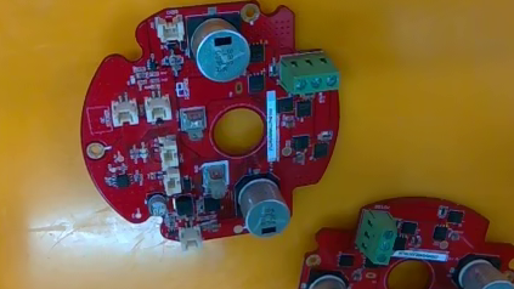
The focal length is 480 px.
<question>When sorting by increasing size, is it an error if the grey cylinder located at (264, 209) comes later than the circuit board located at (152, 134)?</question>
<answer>yes</answer>
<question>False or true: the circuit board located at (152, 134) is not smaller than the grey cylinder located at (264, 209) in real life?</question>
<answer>true</answer>
